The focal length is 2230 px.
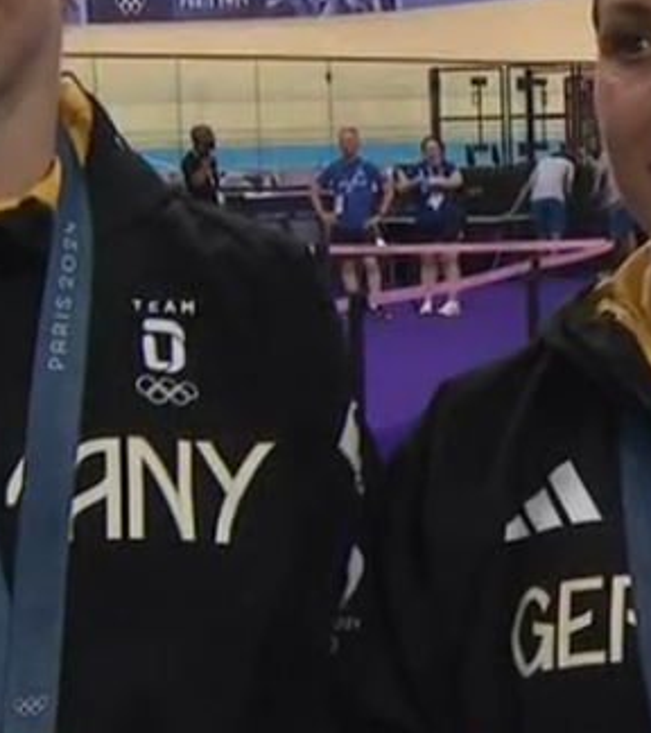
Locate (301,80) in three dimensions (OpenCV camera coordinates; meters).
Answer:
(-0.19, -2.29, 17.79)

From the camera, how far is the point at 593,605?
188cm

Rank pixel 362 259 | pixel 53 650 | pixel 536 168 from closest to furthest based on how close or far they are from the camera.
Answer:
pixel 53 650, pixel 362 259, pixel 536 168

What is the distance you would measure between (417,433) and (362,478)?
65mm

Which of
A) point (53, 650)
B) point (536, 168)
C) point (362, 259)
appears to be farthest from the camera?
point (536, 168)

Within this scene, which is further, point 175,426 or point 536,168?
point 536,168

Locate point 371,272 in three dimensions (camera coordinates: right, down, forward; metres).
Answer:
(0.29, -0.59, 13.90)

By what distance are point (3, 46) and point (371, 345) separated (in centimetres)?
980

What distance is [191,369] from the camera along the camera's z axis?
1968mm

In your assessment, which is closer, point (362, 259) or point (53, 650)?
point (53, 650)

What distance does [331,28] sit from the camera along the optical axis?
74.9 feet

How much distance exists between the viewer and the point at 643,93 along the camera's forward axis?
185 centimetres

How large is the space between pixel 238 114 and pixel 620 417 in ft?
49.6

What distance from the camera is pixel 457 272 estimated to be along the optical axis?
14714 mm

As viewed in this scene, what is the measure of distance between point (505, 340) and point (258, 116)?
6.04 meters

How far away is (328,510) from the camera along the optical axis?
1995mm

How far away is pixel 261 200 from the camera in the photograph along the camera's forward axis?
15.8m

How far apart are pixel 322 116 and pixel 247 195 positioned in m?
1.93

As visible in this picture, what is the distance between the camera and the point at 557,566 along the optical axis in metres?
1.90

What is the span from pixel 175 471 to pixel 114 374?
100mm

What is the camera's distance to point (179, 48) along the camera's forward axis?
67.8 ft

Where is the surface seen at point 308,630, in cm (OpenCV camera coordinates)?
(-1, 23, 198)

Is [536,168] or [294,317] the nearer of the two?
[294,317]
